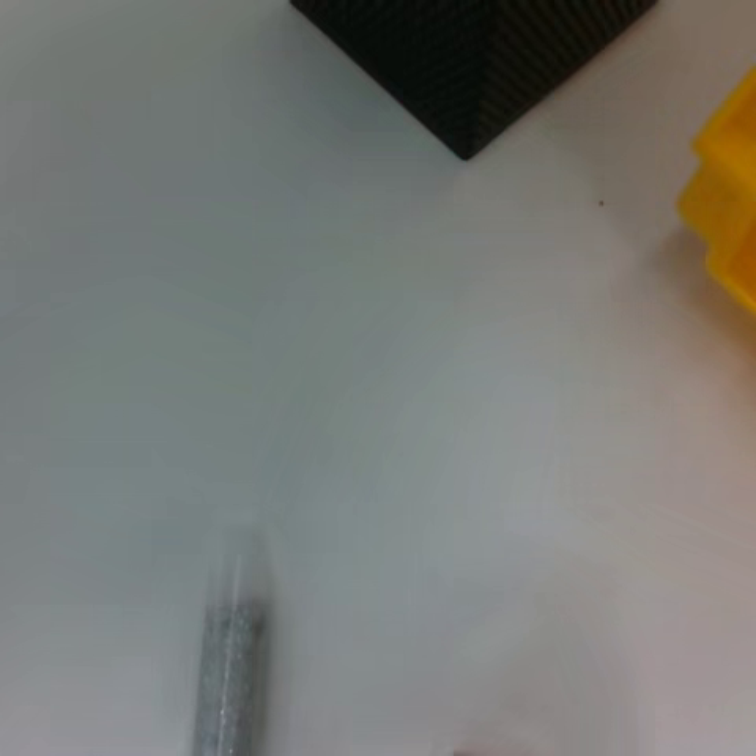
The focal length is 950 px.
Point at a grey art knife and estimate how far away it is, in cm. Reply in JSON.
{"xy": [229, 663], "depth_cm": 21.5}
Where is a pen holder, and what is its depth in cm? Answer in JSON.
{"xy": [473, 65], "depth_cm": 21.2}
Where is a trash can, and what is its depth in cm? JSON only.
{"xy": [733, 207], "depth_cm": 18.4}
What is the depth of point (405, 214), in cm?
24.7
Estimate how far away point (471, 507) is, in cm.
22.4
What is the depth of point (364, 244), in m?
0.246
